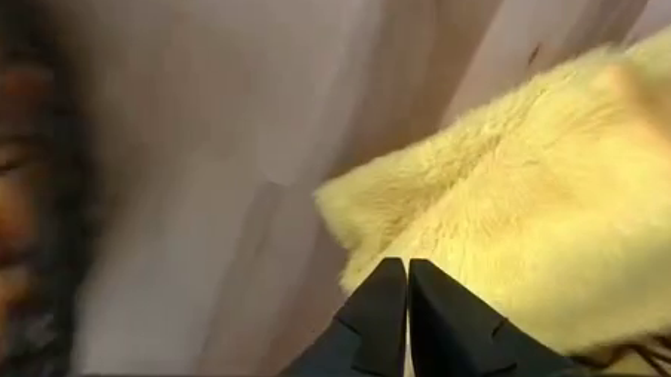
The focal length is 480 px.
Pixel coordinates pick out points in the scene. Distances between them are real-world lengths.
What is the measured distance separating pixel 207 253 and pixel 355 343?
6.53 inches

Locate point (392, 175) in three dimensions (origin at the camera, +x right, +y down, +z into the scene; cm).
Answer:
(2.0, -0.4, 16.5)

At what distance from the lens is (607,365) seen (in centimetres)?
19.3

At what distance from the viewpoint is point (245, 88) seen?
0.188 metres

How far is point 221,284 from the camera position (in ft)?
0.741

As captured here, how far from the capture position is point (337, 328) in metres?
0.071

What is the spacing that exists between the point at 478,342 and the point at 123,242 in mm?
198

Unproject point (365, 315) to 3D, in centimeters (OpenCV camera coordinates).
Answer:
(0.5, 2.0, 7.5)

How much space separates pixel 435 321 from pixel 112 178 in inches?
7.05

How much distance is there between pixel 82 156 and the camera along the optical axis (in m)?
0.208

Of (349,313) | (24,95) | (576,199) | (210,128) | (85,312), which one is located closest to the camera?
(349,313)

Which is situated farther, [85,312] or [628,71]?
[85,312]

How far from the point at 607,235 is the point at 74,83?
20.0 cm

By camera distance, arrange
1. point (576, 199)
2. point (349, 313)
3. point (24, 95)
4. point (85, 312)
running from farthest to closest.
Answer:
point (85, 312) > point (24, 95) > point (576, 199) > point (349, 313)

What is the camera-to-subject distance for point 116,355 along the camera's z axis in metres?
0.256

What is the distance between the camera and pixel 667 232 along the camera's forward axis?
117 millimetres

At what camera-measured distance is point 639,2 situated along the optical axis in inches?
5.97

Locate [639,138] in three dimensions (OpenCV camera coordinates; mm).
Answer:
(82, -13, 124)

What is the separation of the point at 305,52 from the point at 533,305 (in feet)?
0.381

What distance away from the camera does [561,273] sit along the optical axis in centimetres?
12.9

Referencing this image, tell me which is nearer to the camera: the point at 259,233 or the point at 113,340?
the point at 259,233

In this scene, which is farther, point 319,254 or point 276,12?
point 319,254

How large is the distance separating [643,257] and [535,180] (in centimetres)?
3.5
